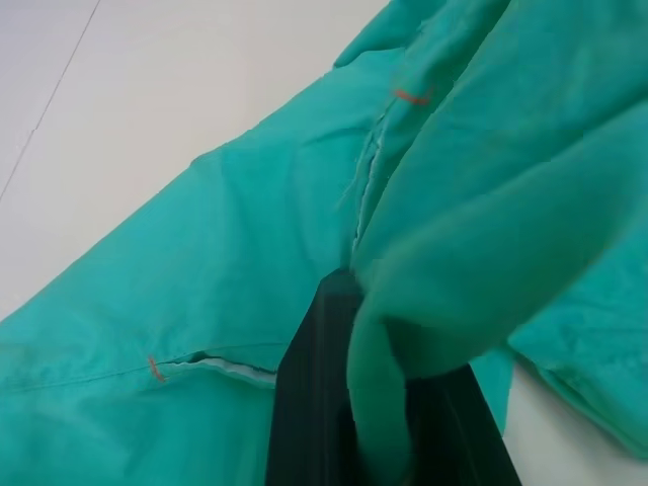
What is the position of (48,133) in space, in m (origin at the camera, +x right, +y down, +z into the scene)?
(-0.158, -0.064, 0.226)

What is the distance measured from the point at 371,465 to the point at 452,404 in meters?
0.015

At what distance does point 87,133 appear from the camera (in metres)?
0.220

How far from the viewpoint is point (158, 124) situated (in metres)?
0.210

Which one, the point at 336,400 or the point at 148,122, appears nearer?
the point at 336,400

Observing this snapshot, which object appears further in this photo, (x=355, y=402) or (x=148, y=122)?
(x=148, y=122)

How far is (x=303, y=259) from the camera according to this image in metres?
0.103

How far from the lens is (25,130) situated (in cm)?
22.8

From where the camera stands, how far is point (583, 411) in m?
0.121

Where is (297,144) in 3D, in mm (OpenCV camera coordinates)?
(-8, -29, 116)

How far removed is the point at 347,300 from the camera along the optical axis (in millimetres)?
69

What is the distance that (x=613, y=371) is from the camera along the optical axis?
11.2 cm

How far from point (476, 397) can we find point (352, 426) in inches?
0.81

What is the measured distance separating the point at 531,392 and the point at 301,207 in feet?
0.309

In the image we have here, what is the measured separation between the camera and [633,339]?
0.113 metres

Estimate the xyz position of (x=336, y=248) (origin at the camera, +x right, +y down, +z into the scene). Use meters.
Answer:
(0.003, 0.001, 0.101)

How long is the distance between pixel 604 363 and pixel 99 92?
0.273 metres

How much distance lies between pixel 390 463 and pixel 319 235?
0.058 metres

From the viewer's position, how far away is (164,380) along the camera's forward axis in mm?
96
